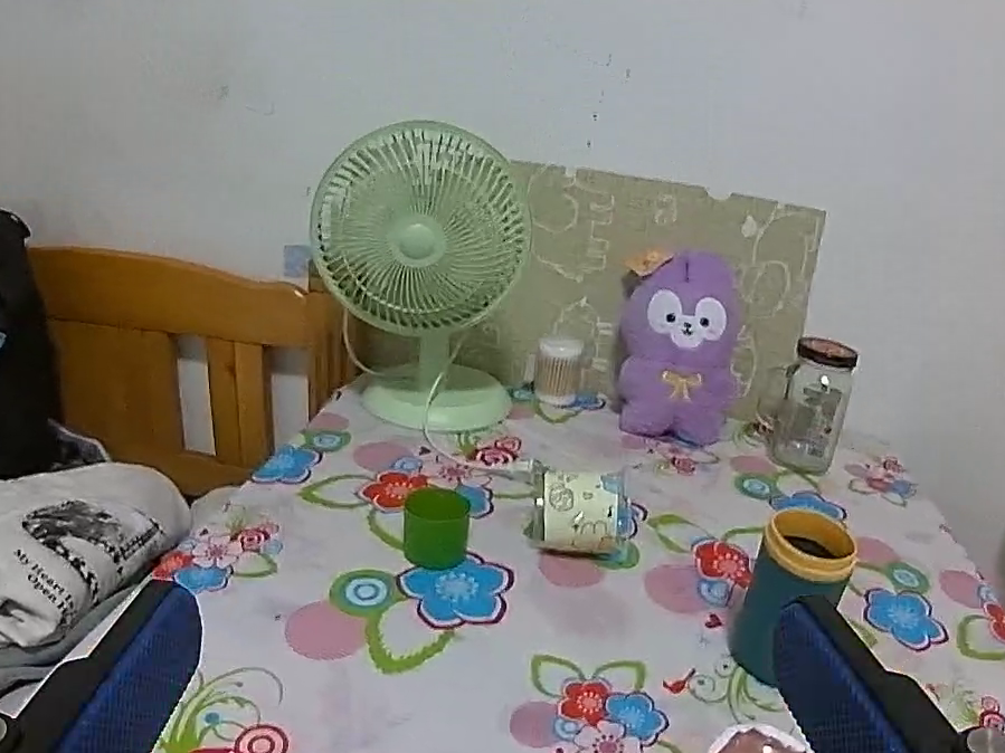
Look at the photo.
Physically, the plush near (682, 314) is about twenty-two centimetres in length.
The plush near (682, 314) is roughly thirteen centimetres across.
From the viewpoint of this photo, the plush near (682, 314) is seventy-six centimetres away.
